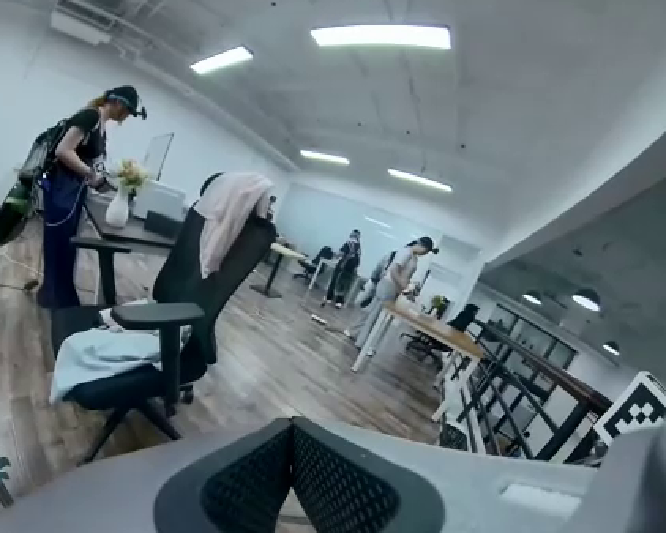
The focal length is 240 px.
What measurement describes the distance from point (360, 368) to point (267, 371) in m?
1.155

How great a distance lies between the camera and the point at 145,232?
3.198ft

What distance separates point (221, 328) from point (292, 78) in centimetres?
429.0

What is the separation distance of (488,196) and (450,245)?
1.278 m

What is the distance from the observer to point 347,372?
2.155m

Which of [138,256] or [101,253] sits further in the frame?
[138,256]

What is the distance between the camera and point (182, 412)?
0.888m

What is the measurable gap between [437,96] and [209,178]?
3661mm

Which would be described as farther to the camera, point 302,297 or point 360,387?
point 302,297

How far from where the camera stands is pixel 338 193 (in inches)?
234.23

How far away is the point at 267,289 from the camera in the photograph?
11.278 feet

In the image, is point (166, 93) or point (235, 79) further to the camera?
point (235, 79)

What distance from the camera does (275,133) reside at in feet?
17.200

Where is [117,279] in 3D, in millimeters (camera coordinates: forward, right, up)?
(1764, -2080, -69)

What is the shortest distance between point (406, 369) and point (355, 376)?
43.20 inches

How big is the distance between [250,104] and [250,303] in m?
4.281

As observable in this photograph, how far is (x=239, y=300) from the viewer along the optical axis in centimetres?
271.5

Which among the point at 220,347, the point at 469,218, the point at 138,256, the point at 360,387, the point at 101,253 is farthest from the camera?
the point at 469,218

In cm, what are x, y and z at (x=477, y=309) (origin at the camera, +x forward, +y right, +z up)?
(339.9, 219.6, -59.7)

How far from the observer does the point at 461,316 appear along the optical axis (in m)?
3.426

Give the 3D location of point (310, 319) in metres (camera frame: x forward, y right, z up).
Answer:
(3.216, -0.306, -0.727)

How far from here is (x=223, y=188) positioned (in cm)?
84.6

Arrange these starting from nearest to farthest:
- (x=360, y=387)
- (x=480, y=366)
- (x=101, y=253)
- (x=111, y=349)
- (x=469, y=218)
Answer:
(x=111, y=349) < (x=101, y=253) < (x=360, y=387) < (x=480, y=366) < (x=469, y=218)
